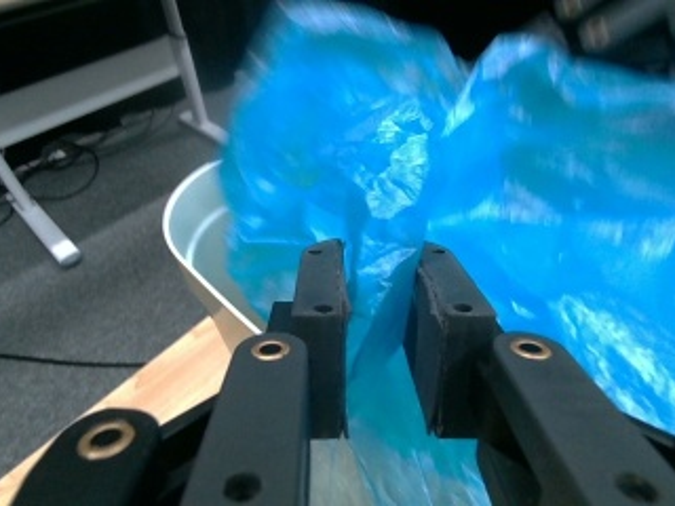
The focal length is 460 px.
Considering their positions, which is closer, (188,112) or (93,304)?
(93,304)

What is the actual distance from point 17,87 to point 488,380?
78.10 inches

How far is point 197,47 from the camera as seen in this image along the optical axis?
2.01 metres

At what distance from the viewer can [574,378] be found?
0.06 metres

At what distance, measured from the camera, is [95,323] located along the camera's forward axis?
1.25m

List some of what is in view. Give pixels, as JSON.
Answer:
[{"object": "white plastic bin", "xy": [201, 247]}]

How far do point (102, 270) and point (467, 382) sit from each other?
4.957ft

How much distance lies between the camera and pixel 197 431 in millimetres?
64

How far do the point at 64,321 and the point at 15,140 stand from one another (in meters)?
0.68

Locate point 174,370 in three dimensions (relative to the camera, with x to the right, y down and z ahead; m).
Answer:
(-0.163, 0.117, 0.451)

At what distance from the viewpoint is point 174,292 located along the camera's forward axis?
4.350 ft

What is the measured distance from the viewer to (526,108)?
5.42 inches

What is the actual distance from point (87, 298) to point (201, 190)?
1335 mm

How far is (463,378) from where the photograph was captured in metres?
0.08

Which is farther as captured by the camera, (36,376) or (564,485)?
(36,376)

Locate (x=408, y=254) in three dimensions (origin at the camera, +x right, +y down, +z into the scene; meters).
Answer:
(0.015, 0.000, 0.098)

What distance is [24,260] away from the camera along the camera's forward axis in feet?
4.70

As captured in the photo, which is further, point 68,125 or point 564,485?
point 68,125
